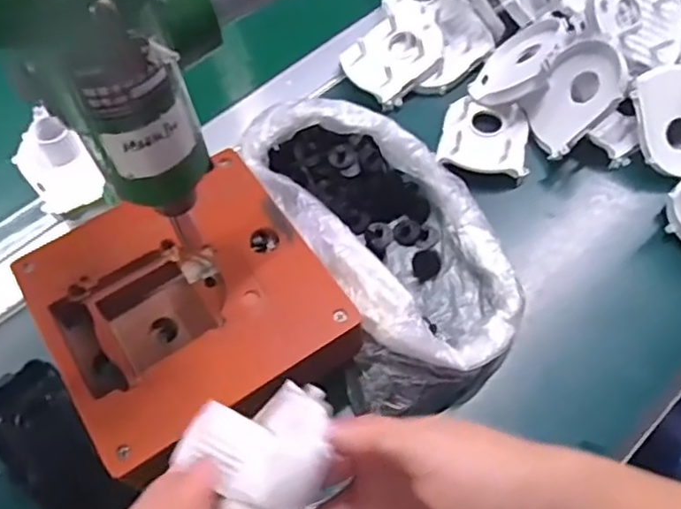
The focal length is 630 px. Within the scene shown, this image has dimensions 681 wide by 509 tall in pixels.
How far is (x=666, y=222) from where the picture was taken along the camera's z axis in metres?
0.440

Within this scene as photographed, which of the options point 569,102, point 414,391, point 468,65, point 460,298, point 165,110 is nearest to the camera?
point 165,110

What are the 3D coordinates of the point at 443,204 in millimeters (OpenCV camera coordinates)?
(74, -36, 448)

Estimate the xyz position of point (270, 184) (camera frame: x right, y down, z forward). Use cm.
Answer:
(-4.5, -4.5, 41.1)

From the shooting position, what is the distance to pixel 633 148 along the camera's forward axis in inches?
18.36

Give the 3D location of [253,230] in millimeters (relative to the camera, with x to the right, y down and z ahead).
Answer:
(-52, -14, 378)

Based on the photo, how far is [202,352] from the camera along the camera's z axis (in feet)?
1.126

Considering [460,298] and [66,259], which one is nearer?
[66,259]

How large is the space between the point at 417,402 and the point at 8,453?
244mm

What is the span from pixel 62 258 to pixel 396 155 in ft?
0.755

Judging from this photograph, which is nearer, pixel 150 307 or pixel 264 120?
pixel 150 307

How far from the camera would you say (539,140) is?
0.480 meters

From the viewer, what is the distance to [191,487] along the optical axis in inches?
7.93

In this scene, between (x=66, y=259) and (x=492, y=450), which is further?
(x=66, y=259)

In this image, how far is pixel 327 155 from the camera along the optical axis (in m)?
0.464

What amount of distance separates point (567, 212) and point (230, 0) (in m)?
0.313

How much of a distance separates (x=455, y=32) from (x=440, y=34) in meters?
0.021

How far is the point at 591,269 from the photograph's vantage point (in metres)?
0.447

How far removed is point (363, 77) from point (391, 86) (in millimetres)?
25

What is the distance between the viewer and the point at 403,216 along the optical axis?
45.9cm

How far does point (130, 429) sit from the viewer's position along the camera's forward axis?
321 mm

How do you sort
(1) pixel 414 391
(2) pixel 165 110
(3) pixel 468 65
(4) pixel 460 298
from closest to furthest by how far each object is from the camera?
(2) pixel 165 110, (1) pixel 414 391, (4) pixel 460 298, (3) pixel 468 65

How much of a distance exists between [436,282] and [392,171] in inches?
3.52
